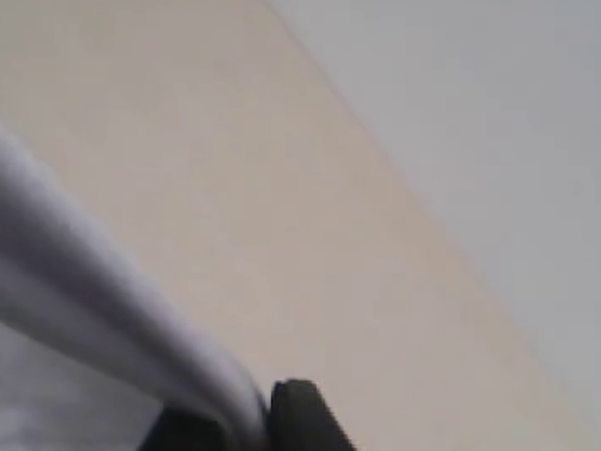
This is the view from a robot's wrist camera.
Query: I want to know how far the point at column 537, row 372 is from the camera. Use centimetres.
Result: 64.6
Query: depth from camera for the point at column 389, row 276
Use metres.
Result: 0.593
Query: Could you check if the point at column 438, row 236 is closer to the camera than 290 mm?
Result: No
